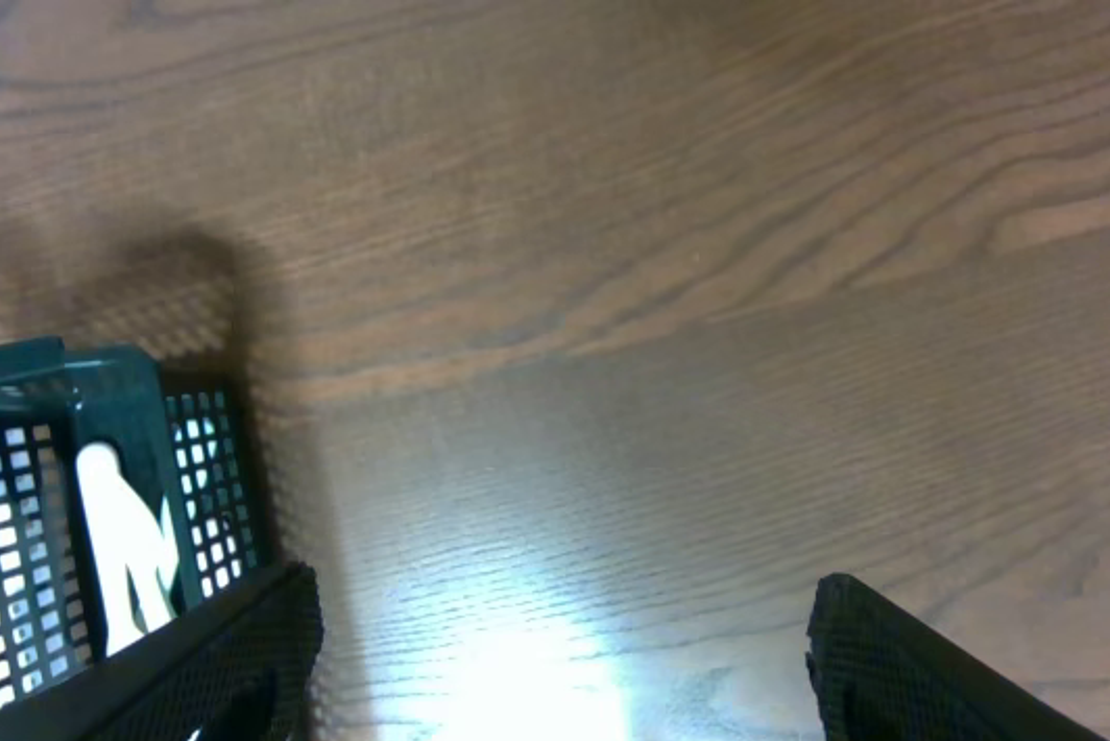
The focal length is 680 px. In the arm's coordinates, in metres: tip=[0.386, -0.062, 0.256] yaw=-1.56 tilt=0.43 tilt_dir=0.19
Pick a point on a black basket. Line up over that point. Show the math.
Black basket: pixel (19, 602)
Spot straight below the gripper: (604, 435)
Gap right in the image ≈ -0.298 m
Gap up in the image ≈ -0.086 m
Image right, in the arm's axes = (cos(yaw), sin(yaw)) = (cos(-1.56), sin(-1.56)) = (0.011, -1.000)
Image up, in the arm's axes = (-sin(yaw), cos(yaw)) = (1.000, 0.011)
Move = gap right × image right + gap up × image up = -0.298 × (0.011, -1.000) + (-0.086) × (1.000, 0.011) = (-0.089, 0.297) m
Goal = tip + move = (0.386, -0.062) + (-0.089, 0.297) = (0.297, 0.235) m
Distance to move = √((-0.089)² + 0.297²) = 0.310 m
Lined up before moving (within 0.02 m)? 0.310 ≥ 0.02, so no
